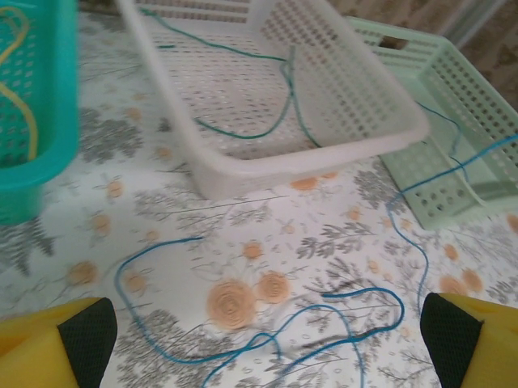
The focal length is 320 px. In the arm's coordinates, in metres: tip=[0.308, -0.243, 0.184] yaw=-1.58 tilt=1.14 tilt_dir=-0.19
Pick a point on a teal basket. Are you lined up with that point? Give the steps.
Teal basket: pixel (38, 72)
Where the gripper would land, going straight down: (181, 379)
Gap right in the image ≈ -0.183 m
Gap up in the image ≈ 0.259 m
Image right, in the arm's axes = (cos(yaw), sin(yaw)) = (cos(-1.58), sin(-1.58)) = (-0.009, -1.000)
Image up, in the arm's axes = (-sin(yaw), cos(yaw)) = (1.000, -0.009)
Move = gap right · image right + gap up · image up = -0.183 · (-0.009, -1.000) + 0.259 · (1.000, -0.009) = (0.261, 0.181) m
Goal = tip + move = (0.308, -0.243) + (0.261, 0.181) = (0.569, -0.062) m
Distance to move = √(0.261² + 0.181²) = 0.318 m
Lined up (within 0.02 m)? 0.318 ≥ 0.02, so no
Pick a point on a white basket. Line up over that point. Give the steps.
White basket: pixel (358, 113)
Where the gripper would land, going straight down: (181, 379)
Gap right in the image ≈ 0.159 m
Gap up in the image ≈ 0.275 m
Image right, in the arm's axes = (cos(yaw), sin(yaw)) = (cos(-1.58), sin(-1.58)) = (-0.009, -1.000)
Image up, in the arm's axes = (-sin(yaw), cos(yaw)) = (1.000, -0.009)
Move = gap right · image right + gap up · image up = 0.159 · (-0.009, -1.000) + 0.275 · (1.000, -0.009) = (0.274, -0.161) m
Goal = tip + move = (0.308, -0.243) + (0.274, -0.161) = (0.582, -0.404) m
Distance to move = √(0.274² + (-0.161)²) = 0.318 m
Lined up before the move (within 0.02 m)? 0.318 ≥ 0.02, so no
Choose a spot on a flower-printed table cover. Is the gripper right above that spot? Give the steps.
Flower-printed table cover: pixel (317, 234)
Where the gripper would land, going straight down: (181, 379)
Gap right in the image ≈ 0.121 m
Gap up in the image ≈ 0.137 m
Image right, in the arm's axes = (cos(yaw), sin(yaw)) = (cos(-1.58), sin(-1.58)) = (-0.009, -1.000)
Image up, in the arm's axes = (-sin(yaw), cos(yaw)) = (1.000, -0.009)
Move = gap right · image right + gap up · image up = 0.121 · (-0.009, -1.000) + 0.137 · (1.000, -0.009) = (0.136, -0.122) m
Goal = tip + move = (0.308, -0.243) + (0.136, -0.122) = (0.444, -0.365) m
Distance to move = √(0.136² + (-0.122)²) = 0.183 m
Lined up (within 0.02 m)? 0.183 ≥ 0.02, so no
